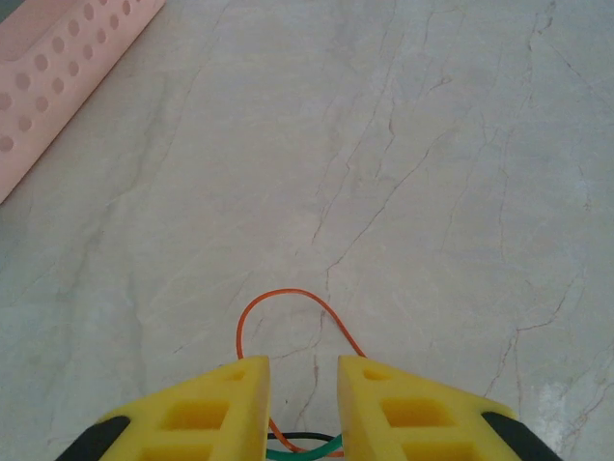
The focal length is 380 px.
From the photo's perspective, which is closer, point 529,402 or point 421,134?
point 529,402

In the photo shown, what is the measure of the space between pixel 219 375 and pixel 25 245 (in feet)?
0.56

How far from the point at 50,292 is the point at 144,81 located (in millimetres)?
142

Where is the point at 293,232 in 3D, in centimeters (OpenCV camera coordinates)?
(-0.7, 0.1, 18.9)

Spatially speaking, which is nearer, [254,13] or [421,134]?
[421,134]

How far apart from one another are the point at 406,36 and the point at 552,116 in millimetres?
104

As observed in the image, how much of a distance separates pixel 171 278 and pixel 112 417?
4.78 inches

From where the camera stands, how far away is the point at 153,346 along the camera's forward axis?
16.6cm

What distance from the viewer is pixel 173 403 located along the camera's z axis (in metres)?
0.07

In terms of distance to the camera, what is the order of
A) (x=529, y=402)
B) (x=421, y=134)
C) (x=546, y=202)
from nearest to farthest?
1. (x=529, y=402)
2. (x=546, y=202)
3. (x=421, y=134)

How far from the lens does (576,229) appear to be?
0.18m

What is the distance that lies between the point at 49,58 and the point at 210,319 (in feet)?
0.54

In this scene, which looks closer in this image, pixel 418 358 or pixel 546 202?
pixel 418 358

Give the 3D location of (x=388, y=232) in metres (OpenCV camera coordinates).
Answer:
(0.040, 0.001, 0.187)

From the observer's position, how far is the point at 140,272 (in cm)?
18.2

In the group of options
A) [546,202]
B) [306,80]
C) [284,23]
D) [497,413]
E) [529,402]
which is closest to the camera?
[497,413]

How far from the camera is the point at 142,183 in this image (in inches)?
8.09

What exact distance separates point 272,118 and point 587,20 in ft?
0.72

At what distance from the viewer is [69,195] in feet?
0.67

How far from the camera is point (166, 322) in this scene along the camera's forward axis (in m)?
0.17

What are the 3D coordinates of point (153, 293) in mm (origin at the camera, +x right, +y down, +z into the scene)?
(-73, 30, 177)

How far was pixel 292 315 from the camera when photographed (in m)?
0.17

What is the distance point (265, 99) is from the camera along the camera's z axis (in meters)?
0.23
